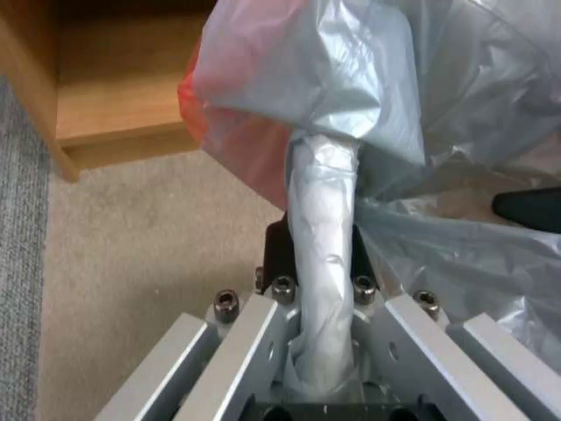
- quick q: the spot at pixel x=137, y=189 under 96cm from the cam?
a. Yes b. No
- a
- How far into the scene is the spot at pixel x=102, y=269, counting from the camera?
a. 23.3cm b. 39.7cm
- b
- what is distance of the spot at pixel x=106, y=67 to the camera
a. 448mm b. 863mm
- a
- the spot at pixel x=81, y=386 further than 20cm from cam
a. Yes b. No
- a
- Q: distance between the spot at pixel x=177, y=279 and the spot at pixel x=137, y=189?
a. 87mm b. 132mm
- b
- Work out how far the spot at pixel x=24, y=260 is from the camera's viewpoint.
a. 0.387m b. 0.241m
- a
